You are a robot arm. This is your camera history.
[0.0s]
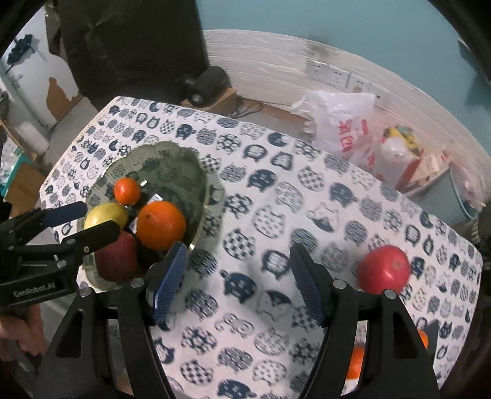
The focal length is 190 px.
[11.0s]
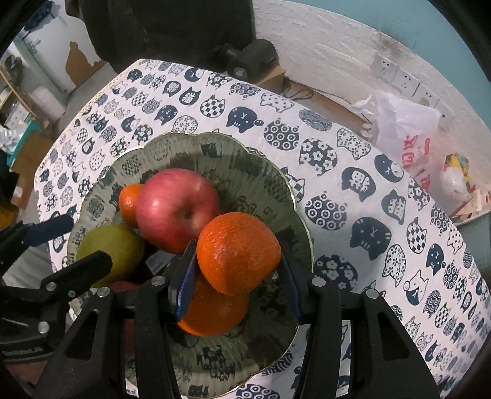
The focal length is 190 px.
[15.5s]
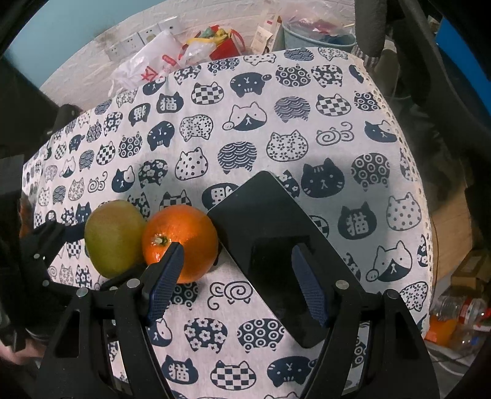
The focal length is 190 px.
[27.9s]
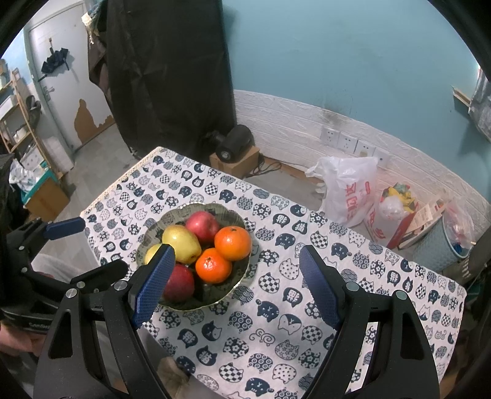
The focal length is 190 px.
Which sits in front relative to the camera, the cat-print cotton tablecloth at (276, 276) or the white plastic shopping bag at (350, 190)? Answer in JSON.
{"value": "cat-print cotton tablecloth"}
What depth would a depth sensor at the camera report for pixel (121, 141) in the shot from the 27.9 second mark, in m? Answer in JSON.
{"value_m": 1.642}
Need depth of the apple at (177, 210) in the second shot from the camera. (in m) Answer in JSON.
{"value_m": 0.130}
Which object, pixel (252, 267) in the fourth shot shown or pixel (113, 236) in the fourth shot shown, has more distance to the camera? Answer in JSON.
{"value": "pixel (113, 236) in the fourth shot shown"}
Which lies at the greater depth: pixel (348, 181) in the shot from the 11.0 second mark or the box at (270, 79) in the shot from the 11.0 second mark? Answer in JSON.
{"value": "box at (270, 79) in the shot from the 11.0 second mark"}
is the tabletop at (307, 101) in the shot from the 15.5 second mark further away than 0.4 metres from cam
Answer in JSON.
{"value": false}
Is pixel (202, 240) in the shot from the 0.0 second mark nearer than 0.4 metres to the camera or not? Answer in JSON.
{"value": true}
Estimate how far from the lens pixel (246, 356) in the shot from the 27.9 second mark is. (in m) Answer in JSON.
{"value_m": 0.234}
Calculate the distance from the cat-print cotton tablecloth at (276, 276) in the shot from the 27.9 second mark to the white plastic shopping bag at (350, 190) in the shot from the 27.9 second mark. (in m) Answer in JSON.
{"value_m": 0.538}
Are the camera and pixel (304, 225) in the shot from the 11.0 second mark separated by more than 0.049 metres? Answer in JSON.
{"value": true}
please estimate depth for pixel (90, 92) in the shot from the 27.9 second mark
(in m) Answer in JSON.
{"value_m": 1.554}
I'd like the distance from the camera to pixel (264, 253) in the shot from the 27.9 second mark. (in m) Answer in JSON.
{"value_m": 0.361}
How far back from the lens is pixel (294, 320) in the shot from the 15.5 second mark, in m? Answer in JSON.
{"value_m": 0.130}
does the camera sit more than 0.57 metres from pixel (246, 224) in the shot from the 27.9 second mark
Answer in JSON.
{"value": false}
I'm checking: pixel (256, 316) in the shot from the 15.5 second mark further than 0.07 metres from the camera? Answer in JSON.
{"value": true}
